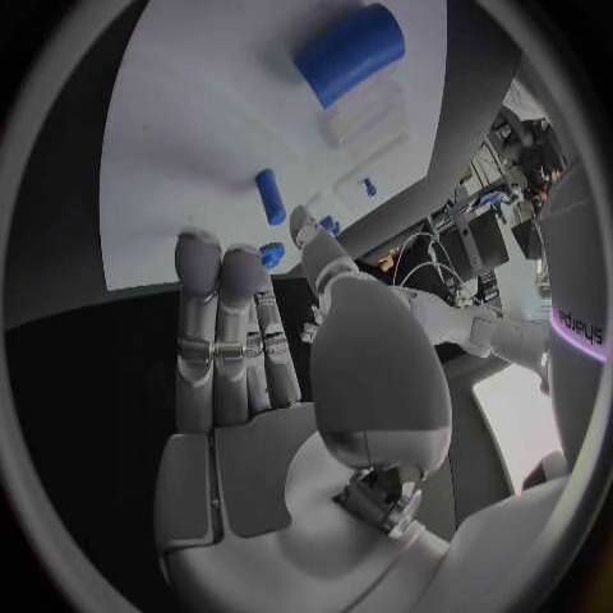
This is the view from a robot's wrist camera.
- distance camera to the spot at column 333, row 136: 0.129 metres.
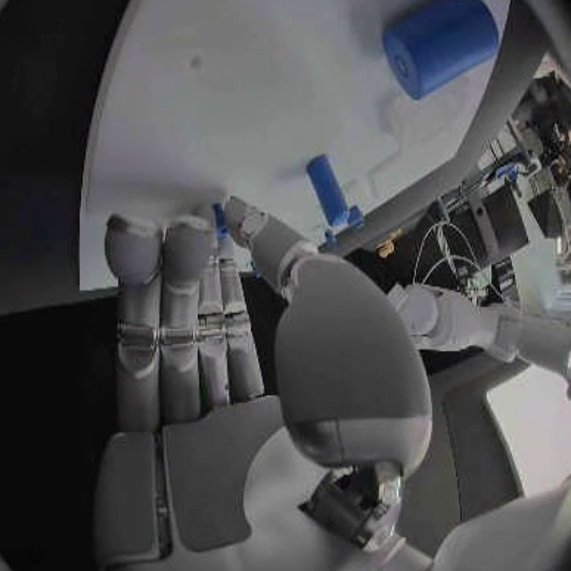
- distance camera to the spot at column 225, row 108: 0.072 metres.
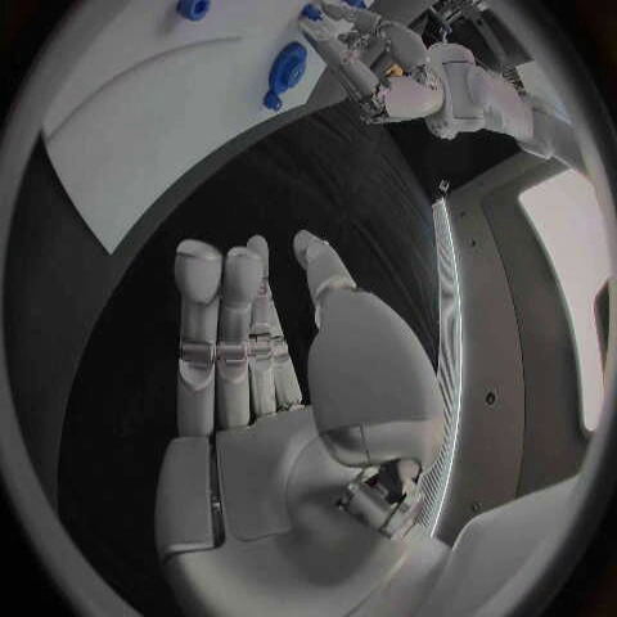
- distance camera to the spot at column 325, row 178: 0.879 metres.
